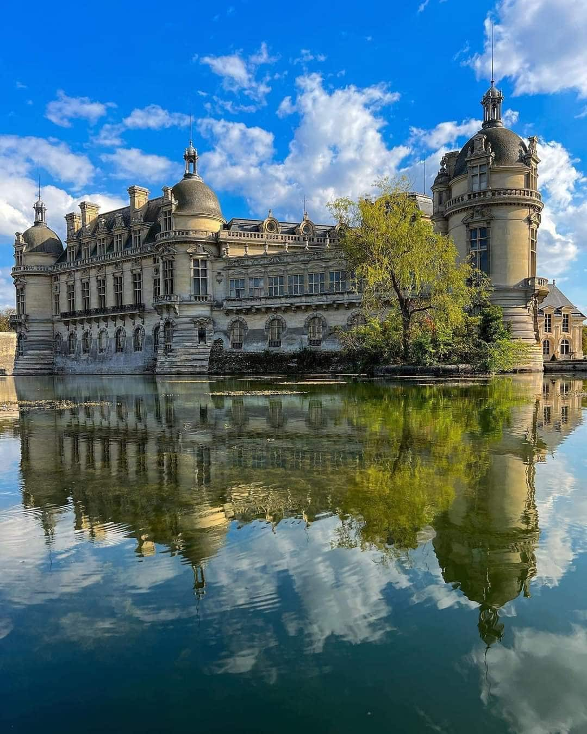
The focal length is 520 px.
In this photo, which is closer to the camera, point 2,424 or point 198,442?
point 198,442

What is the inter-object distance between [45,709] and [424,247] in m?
27.6

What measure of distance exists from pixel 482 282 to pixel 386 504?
112 ft

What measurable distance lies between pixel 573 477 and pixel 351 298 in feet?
119

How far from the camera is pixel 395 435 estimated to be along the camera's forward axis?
1050cm

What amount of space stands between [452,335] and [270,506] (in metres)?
25.9

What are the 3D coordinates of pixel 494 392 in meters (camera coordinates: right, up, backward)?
(7.78, -1.00, -19.98)

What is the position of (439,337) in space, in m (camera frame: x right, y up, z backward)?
(8.15, 1.65, -28.80)

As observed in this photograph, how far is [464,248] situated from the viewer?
39.2 meters

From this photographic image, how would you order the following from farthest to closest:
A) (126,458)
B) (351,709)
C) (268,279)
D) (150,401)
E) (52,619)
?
(268,279) > (150,401) > (126,458) > (52,619) > (351,709)

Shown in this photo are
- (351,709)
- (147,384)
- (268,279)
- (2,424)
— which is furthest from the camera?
(268,279)

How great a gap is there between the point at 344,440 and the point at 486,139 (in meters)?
37.0

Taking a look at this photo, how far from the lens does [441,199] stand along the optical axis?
141 ft

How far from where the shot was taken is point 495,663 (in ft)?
10.2

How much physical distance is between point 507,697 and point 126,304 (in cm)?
5552

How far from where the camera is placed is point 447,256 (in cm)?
2816

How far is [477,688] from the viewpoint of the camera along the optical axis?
9.45ft

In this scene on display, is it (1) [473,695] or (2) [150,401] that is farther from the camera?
(2) [150,401]

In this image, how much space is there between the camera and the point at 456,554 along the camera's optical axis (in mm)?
4539

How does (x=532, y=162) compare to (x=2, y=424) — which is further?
(x=532, y=162)

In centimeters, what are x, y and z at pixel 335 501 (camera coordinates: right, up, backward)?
(50, -160, -619)

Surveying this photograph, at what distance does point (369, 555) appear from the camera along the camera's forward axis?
4.58 metres

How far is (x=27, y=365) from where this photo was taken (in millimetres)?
60906
